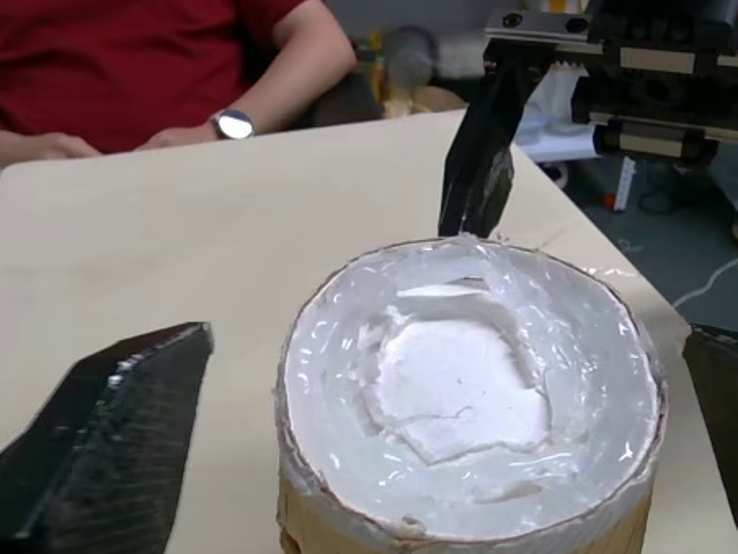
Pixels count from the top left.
Depth estimate for the red shirt at (92, 20), please. Answer in meters. Answer: 0.852 m
What's the camera's distance to point (604, 417) (meters)? Answer: 0.081 m
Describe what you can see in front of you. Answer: A round object with a glossy, whitish, uneven top and a tan side stands at a pale table, with dark gripper fingers around it. Across the table sits a person in a red shirt wearing a wristwatch. The background is blurry and cluttered, with a grey floor visible on the right.
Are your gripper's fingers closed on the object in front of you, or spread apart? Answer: The fingers are spread apart around the object.
what is distance of point (609, 366) to the camera
Answer in meters. Answer: 0.085 m
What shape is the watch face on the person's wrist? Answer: The watch face is round.
